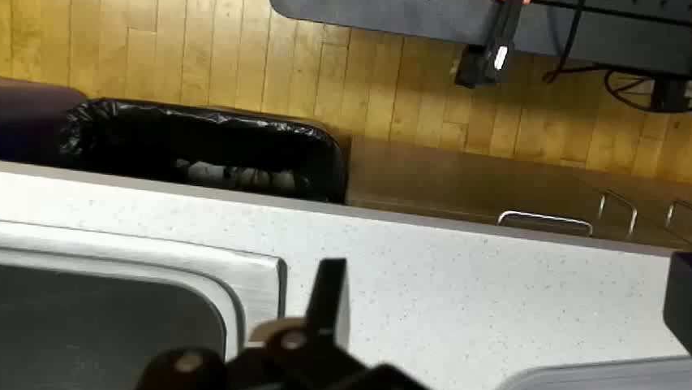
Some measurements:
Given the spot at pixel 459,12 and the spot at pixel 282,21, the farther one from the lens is the spot at pixel 282,21.
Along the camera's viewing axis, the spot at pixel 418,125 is 135cm out.
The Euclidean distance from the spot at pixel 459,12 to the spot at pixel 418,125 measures 84cm.
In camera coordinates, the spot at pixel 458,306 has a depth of 52cm.
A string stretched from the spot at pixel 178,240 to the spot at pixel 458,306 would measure 25cm.
